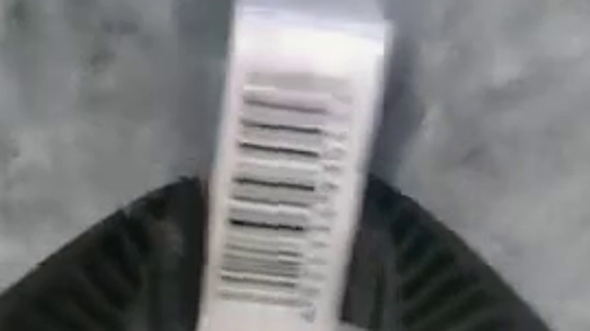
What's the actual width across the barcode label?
1.1 cm
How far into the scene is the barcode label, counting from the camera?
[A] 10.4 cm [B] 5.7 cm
A
